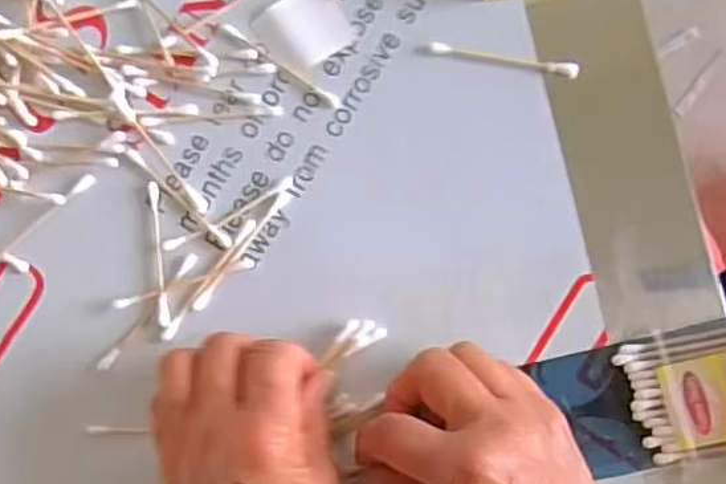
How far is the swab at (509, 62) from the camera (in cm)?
39.5
